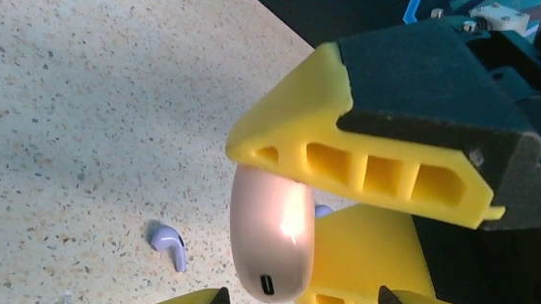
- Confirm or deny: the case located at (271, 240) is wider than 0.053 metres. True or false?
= false
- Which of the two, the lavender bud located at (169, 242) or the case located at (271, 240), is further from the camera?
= lavender bud
